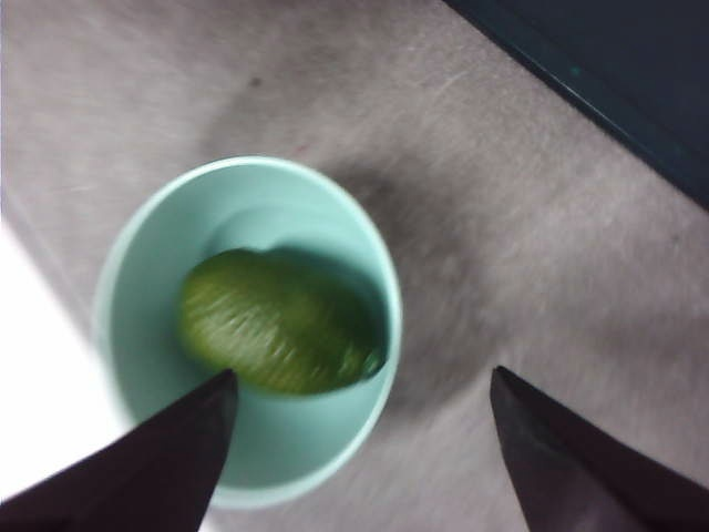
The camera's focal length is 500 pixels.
Determine the axial distance between the fingertips and the avocado. (in mm)
60
Which way, and how far, should the hand shift sideways to be centered on the avocado (mm)?
left by 33
